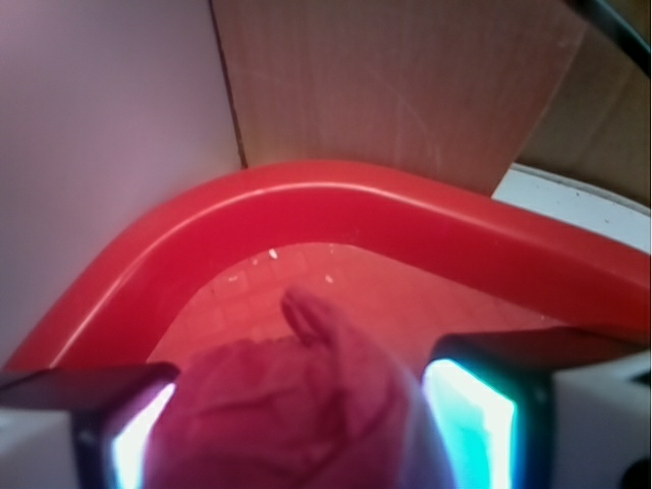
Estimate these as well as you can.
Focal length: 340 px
Prompt: What is the depth value of pixel (472, 102)? Tell me briefly.
Response: Approximately 6.6 cm.

Prompt: What is the depth value of pixel (490, 171)? Tell me briefly.
Response: Approximately 7.5 cm.

Prompt: What is the depth value of pixel (453, 64)? Tell me briefly.
Response: Approximately 6.2 cm.

Prompt: What is the depth value of pixel (460, 89)? Tell me briefly.
Response: Approximately 6.5 cm.

Prompt: What is the depth value of pixel (450, 86)? Tell me briefly.
Response: Approximately 6.5 cm.

Prompt: What's the distance between pixel (490, 171) and pixel (460, 89)? Tell me briefly.
Response: About 2.1 cm, straight-line.

